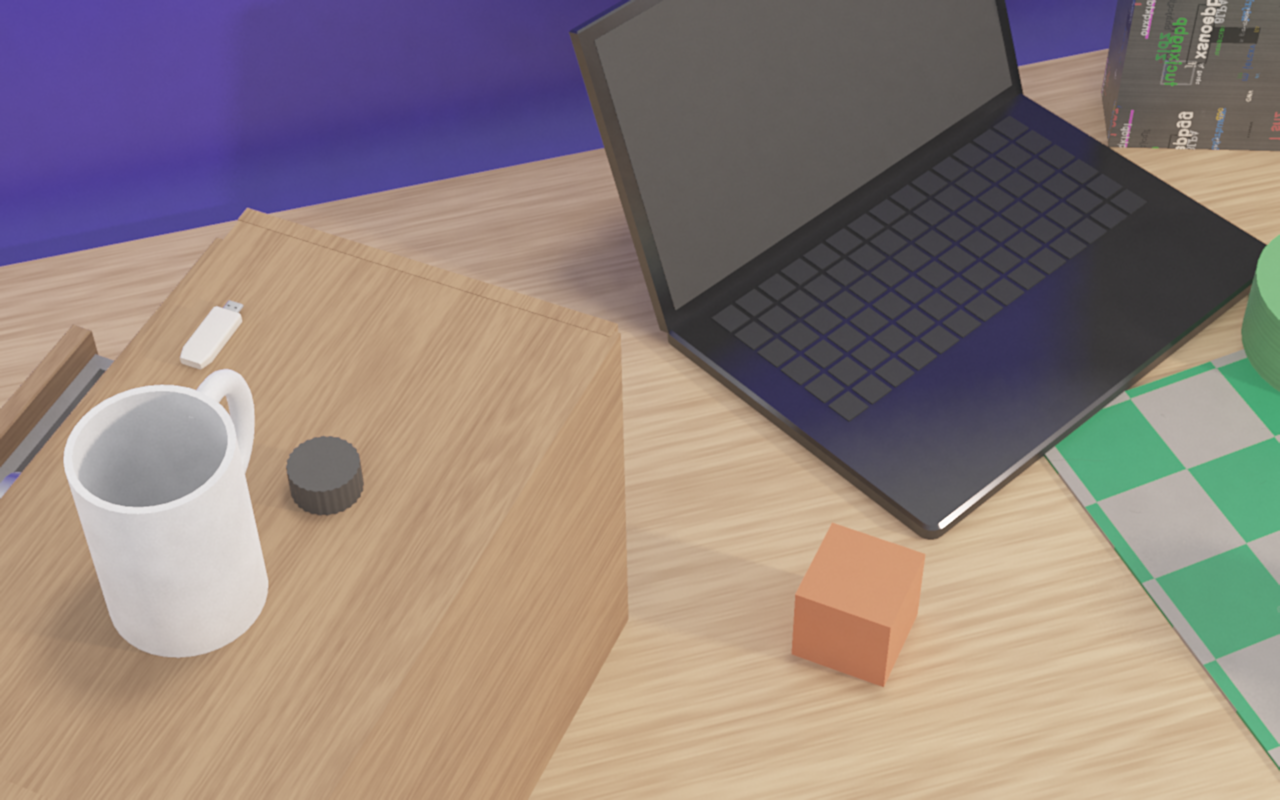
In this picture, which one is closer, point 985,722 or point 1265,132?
point 985,722

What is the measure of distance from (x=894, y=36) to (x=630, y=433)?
30.2 cm

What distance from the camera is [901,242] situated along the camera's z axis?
1.352m

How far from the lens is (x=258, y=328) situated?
3.364 feet

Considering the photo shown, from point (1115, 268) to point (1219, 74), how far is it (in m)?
0.148

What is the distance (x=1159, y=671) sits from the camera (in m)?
1.154

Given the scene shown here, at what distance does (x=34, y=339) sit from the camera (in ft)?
4.345

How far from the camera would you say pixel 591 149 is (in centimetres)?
148.4

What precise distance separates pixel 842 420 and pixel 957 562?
109 mm

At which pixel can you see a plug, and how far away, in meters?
(212, 335), 1.015 meters

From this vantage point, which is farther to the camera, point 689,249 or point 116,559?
point 689,249

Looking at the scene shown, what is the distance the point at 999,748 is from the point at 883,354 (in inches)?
10.38

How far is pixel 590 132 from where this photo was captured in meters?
1.473

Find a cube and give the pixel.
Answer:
[857, 604]

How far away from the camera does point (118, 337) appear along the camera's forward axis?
4.346 feet

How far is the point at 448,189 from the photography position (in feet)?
4.620

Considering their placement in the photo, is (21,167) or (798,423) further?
(21,167)

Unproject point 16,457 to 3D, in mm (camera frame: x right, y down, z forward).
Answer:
(-320, 29, 1149)

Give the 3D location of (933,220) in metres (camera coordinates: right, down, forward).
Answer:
(0.179, -0.109, 1.365)
